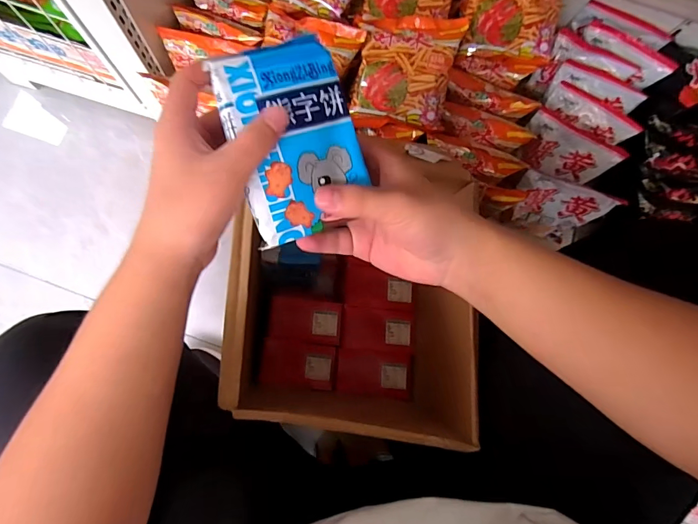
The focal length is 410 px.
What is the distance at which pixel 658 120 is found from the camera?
2.126 feet

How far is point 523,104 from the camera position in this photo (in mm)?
585

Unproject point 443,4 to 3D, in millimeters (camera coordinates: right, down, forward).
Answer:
(129, -359, 556)

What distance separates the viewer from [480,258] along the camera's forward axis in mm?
298

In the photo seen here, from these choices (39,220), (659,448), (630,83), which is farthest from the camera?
(39,220)

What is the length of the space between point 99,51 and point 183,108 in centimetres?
41.1

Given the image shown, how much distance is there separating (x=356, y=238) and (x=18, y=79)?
2.688ft

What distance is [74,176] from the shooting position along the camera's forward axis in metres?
0.743

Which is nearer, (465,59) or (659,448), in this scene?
(659,448)

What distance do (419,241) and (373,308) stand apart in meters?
0.330

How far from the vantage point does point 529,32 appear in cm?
56.6

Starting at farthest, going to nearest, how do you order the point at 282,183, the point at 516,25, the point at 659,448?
the point at 516,25
the point at 659,448
the point at 282,183

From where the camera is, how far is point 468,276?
1.013 feet

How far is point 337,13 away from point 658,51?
465 mm

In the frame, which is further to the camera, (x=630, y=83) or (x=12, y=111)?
(x=12, y=111)

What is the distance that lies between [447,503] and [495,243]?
9.55 inches

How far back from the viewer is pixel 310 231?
0.284m

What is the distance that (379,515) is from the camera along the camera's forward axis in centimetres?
37.3

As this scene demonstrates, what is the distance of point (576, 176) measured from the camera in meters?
0.647

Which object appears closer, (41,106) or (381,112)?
(381,112)

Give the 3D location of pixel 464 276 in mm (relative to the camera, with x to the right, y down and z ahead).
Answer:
(81, 8, 311)

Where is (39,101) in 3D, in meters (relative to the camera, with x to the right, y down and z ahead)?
(-0.632, -0.327, 0.746)

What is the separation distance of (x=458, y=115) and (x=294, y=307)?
1.208ft
